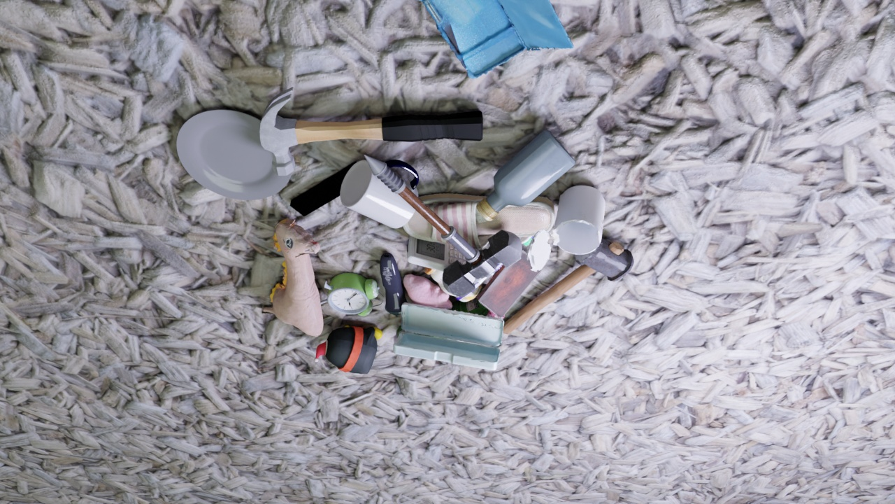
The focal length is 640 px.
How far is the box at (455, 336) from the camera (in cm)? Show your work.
Opposite edges: (400, 327), (501, 345)
Actual span across the line of sight ≈ 19.1 cm
Apparent span = √((501 - 400)² + (345 - 327)²) = 103 px
Depth = focal length · actual span / apparent span = 640 · 19.1 / 103 = 118.7 cm
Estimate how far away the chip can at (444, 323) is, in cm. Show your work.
Opposite edges: (400, 316), (502, 334)
Actual span across the line of sight ≈ 20.7 cm
Apparent span = √((502 - 400)² + (334 - 316)²) = 104 px
Depth = focal length · actual span / apparent span = 640 · 20.7 / 104 = 127.4 cm
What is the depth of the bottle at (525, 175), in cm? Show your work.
Opposite edges: (477, 219), (562, 146)
Actual span across the line of sight ≈ 17.6 cm
Apparent span = √((562 - 477)² + (219 - 146)²) = 112 px
Depth = focal length · actual span / apparent span = 640 · 17.6 / 112 = 100.6 cm
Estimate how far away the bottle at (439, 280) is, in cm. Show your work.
Opposite edges: (424, 270), (476, 295)
Actual span across the line of sight ≈ 10.8 cm
Apparent span = √((476 - 424)² + (295 - 270)²) = 58 px
Depth = focal length · actual span / apparent span = 640 · 10.8 / 58 = 119.2 cm
